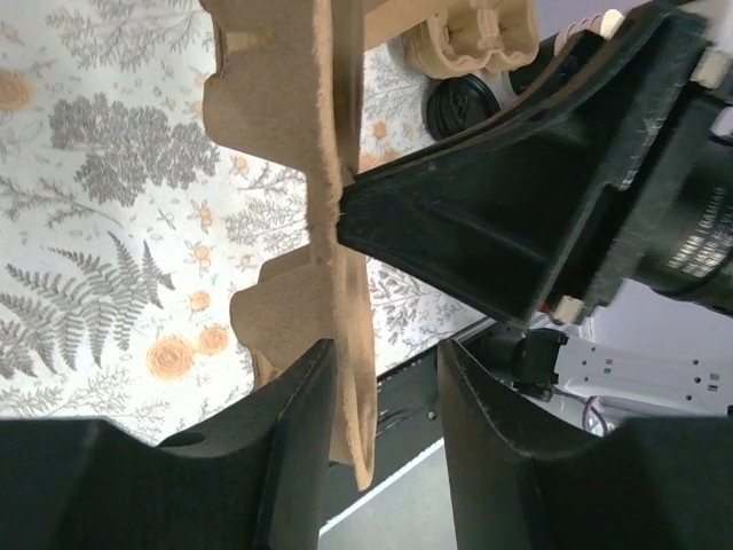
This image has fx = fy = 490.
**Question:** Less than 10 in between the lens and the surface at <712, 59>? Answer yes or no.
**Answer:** yes

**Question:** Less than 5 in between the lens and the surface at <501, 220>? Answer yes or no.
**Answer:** no

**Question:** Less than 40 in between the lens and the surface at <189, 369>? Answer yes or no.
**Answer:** yes

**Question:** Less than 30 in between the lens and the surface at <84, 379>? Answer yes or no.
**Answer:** yes

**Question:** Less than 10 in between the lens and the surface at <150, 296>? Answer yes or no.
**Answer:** no

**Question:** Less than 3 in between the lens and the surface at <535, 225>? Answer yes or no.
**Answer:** no

